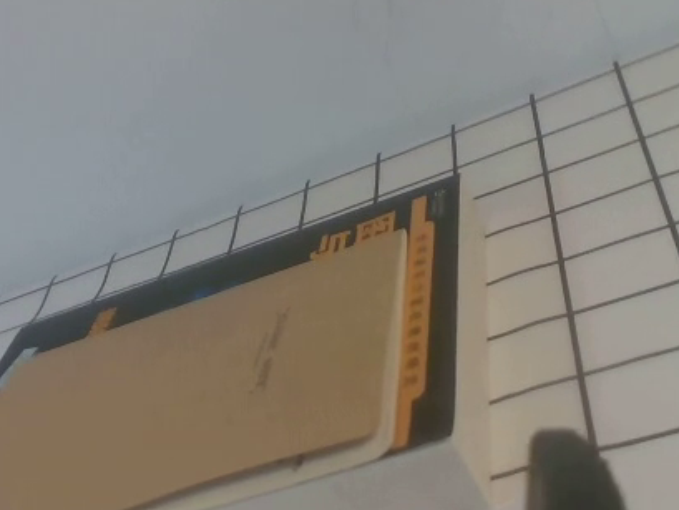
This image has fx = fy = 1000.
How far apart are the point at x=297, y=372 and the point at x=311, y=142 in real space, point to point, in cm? ~26.1 centimeters
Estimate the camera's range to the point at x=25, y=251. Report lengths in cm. ~68.0 centimeters
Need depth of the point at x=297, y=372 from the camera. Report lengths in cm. ~38.2 centimeters
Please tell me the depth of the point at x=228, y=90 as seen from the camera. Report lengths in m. ~0.601 meters
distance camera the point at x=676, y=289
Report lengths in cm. ~39.3 centimeters
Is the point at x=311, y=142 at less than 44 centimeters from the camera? nope
